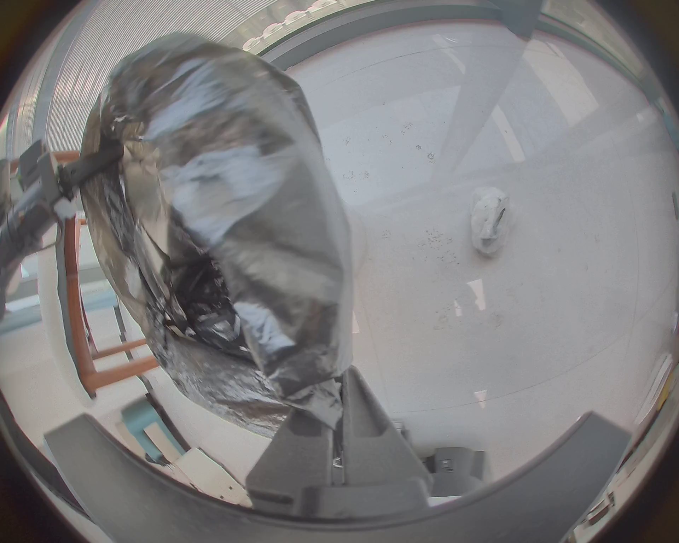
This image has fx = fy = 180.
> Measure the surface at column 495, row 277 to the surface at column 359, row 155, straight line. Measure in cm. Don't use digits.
Thirty-five centimetres
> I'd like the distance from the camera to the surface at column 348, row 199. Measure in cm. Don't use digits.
Thirty-five centimetres
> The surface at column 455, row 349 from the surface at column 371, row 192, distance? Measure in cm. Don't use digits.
Thirty-five centimetres
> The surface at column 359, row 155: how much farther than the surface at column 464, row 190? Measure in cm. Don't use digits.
Five centimetres
